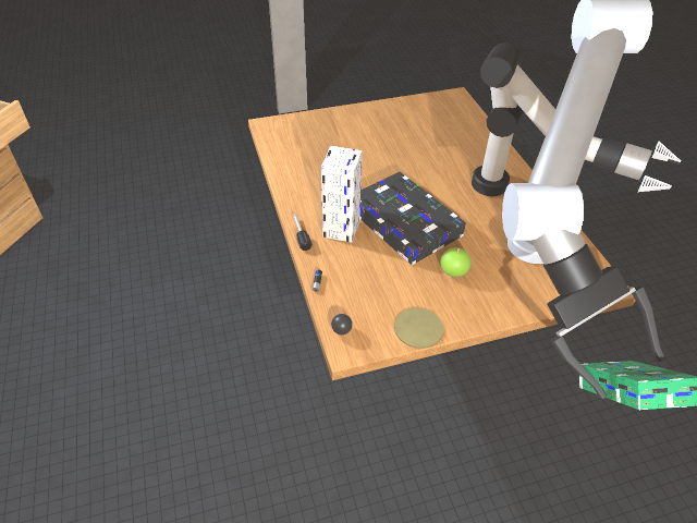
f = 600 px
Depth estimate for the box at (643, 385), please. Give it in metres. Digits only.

0.80

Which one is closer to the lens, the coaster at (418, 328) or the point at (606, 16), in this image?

point at (606, 16)

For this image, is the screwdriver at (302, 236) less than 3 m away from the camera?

Yep

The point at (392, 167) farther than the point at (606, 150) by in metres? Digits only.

0.25

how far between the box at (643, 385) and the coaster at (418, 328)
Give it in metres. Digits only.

0.44

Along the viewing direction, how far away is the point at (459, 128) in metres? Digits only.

1.64

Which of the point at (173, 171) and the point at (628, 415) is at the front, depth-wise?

point at (628, 415)

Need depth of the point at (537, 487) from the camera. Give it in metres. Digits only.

1.61

